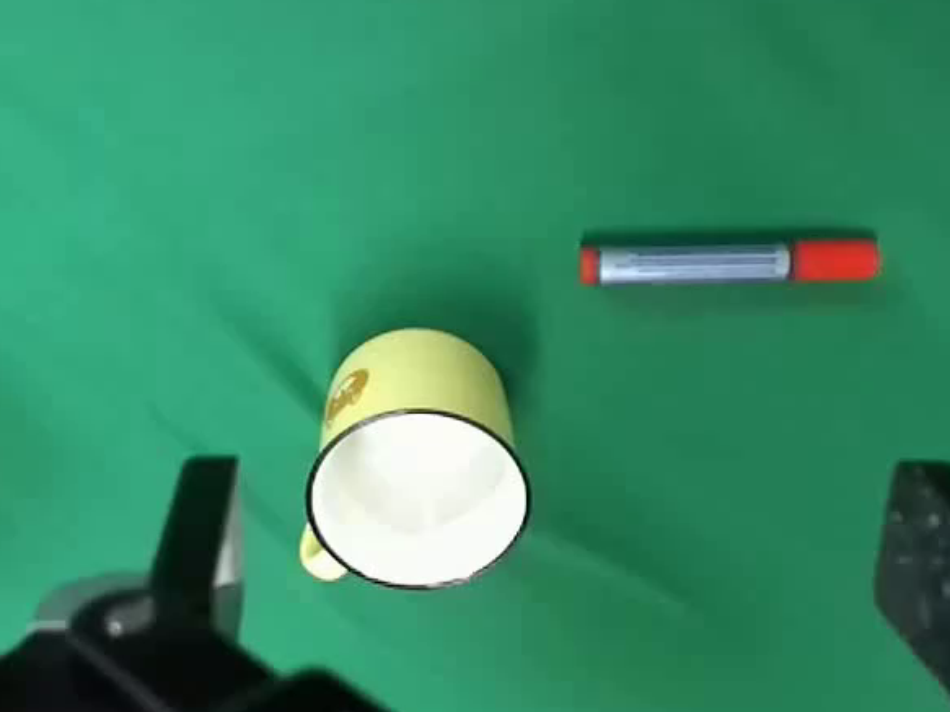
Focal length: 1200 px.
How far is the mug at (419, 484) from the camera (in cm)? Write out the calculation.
Physical size: about 11.7 cm
Endpoints: (408, 587), (436, 331)
Size in the image = sqrt((436 - 408)^2 + (587 - 331)^2) = 258 px
Depth = focal length * physical size / size in the image = 1200 * 11.7 / 258 = 54.4 cm
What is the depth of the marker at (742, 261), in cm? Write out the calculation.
Physical size: about 13.0 cm
Endpoints: (580, 264), (878, 259)
Size in the image = sqrt((878 - 580)^2 + (264 - 259)^2) = 298 px
Depth = focal length * physical size / size in the image = 1200 * 13.0 / 298 = 52.3 cm
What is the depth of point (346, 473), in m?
0.561
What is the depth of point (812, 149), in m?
0.513
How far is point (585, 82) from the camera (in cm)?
50.2
